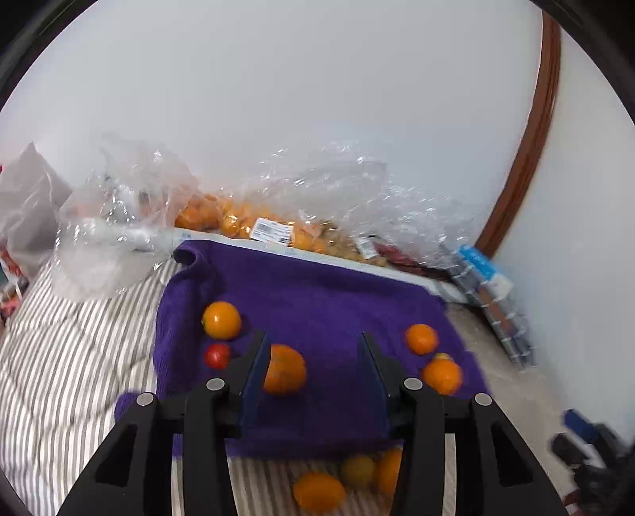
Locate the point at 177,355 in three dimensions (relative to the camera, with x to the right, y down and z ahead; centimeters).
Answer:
(-9.7, 5.7, 14.8)

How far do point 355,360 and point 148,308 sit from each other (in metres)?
0.217

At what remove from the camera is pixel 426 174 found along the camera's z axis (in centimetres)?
46.6

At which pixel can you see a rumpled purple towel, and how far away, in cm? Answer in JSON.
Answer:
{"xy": [318, 294], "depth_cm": 30.2}

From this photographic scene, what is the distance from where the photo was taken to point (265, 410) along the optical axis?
0.547ft

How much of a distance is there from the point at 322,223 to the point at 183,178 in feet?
0.754

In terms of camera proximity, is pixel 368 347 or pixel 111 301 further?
pixel 111 301

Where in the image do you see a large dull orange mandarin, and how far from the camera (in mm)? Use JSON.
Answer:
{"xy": [286, 369], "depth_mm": 173}

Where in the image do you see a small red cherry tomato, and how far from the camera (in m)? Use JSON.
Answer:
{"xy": [216, 355], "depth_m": 0.169}

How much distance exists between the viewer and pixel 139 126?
272 mm

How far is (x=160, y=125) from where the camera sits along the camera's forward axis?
28.6 cm

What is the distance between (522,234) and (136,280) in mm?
863

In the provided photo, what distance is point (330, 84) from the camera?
0.319 metres

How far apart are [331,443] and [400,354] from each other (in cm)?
15.5

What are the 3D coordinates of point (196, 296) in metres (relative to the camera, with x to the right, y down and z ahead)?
(-0.106, 0.019, 0.203)

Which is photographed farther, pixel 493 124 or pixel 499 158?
pixel 499 158

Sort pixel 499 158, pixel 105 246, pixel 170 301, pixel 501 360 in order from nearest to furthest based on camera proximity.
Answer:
1. pixel 170 301
2. pixel 105 246
3. pixel 501 360
4. pixel 499 158

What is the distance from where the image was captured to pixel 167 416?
6.0 centimetres

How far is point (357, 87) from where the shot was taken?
0.330 metres

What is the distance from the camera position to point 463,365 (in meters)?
0.252
